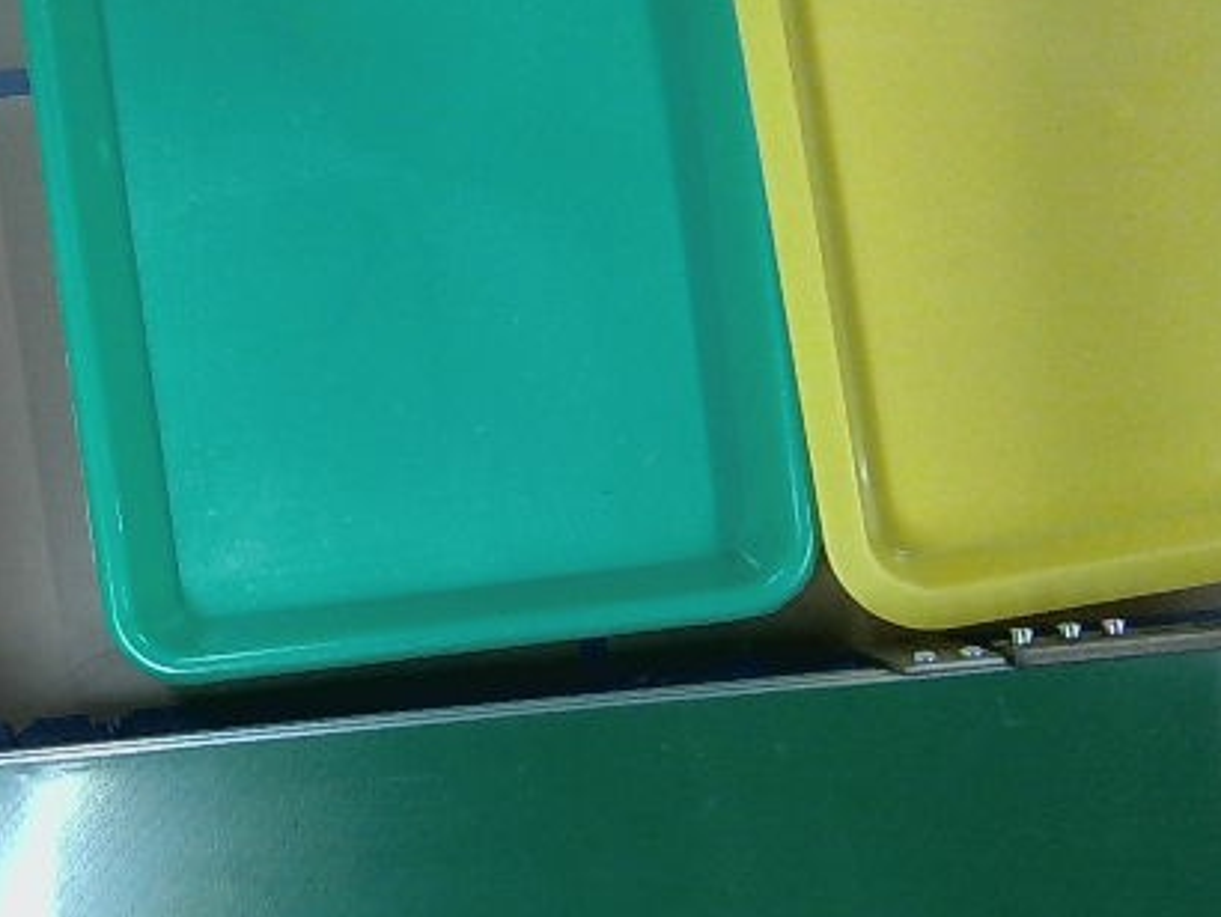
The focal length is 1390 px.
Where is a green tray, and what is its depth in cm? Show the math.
Location: (421, 296)
Edges: (61, 273), (761, 184)
Apparent span = sqrt((761 - 61)**2 + (273 - 184)**2) = 706 px
Real span ~ 24.5 cm
Depth = focal length * real span / apparent span = 1390 * 24.5 / 706 = 48.2 cm
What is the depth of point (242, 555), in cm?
50.6
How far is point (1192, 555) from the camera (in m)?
0.465
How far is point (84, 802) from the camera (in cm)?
44.8
